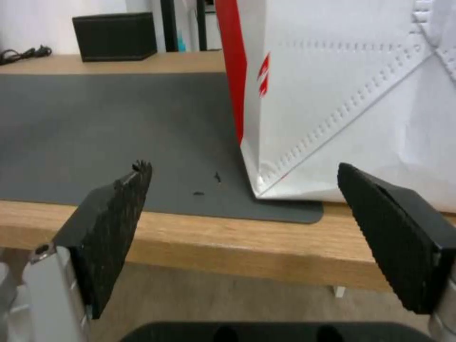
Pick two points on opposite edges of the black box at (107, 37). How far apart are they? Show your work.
Real size ≈ 22.7 cm
Edges: (77, 39), (154, 35)
Apparent size = sqrt((154 - 77)^2 + (39 - 35)^2) = 77 px
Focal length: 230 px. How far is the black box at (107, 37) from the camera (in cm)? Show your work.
Depth = focal length * real size / apparent size = 230 * 22.7 / 77 = 67.8 cm
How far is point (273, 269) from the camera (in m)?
0.195
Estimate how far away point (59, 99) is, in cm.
44.2
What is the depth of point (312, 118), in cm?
18.1
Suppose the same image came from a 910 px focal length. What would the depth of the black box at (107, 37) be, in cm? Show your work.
Depth = focal length * real size / apparent size = 910 * 22.7 / 77 = 268.3 cm
